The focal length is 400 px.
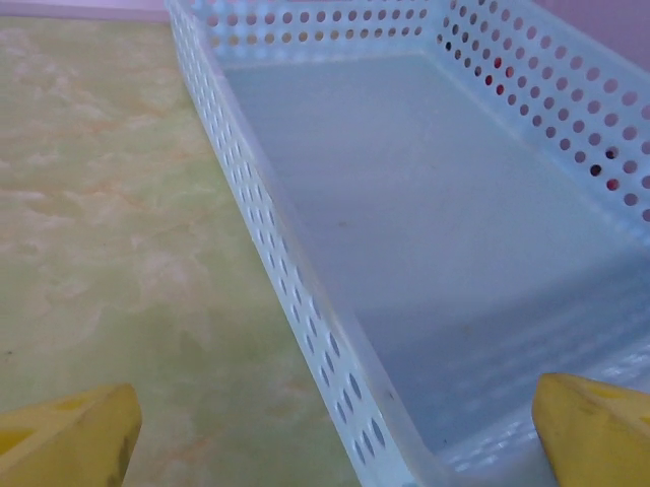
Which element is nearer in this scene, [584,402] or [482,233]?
[584,402]

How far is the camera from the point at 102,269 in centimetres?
19.3

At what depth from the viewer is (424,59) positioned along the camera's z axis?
367 millimetres

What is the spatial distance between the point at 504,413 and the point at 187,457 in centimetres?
13.6

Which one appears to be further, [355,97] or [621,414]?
[355,97]

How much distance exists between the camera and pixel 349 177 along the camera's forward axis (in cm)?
25.8

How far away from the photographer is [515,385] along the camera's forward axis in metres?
0.187

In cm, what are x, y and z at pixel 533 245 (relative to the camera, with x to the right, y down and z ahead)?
(12.9, 0.1, 24.6)

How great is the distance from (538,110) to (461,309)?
18.7 centimetres

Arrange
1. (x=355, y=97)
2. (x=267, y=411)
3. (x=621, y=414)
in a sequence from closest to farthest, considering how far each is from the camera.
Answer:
(x=621, y=414), (x=267, y=411), (x=355, y=97)

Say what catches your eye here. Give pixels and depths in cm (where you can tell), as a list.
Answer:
- light-blue basket (305, 315)
- table (102, 203): 21.9 cm

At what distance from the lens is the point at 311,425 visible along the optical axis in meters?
0.163

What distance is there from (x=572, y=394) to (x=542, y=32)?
289 millimetres

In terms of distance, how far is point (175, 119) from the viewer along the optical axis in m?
0.274

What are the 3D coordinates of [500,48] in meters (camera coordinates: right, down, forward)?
(0.135, -0.154, 0.308)

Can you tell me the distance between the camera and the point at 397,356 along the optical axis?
7.36 inches

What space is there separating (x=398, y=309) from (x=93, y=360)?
0.463 feet

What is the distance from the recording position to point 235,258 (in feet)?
0.688
